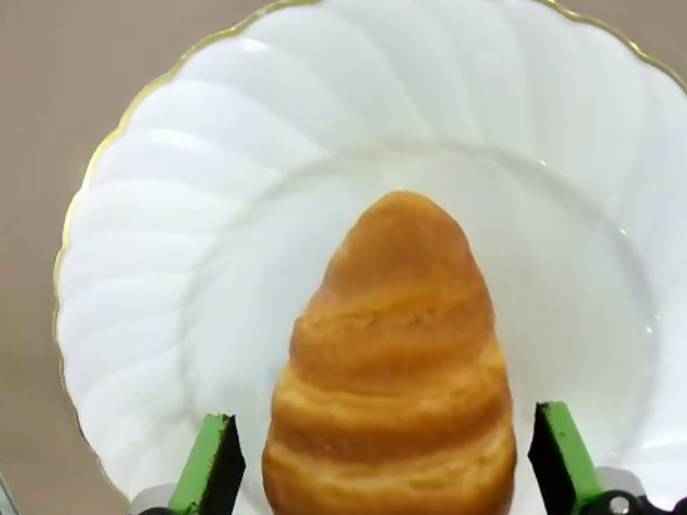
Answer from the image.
Q: Distance of the spot at column 129, row 459 from the lens?
A: 16.3 cm
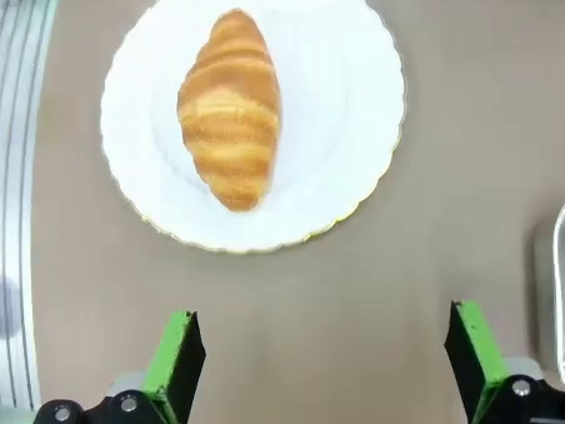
Q: Distance of the spot at column 130, row 85 from the lens?
A: 32.6 cm
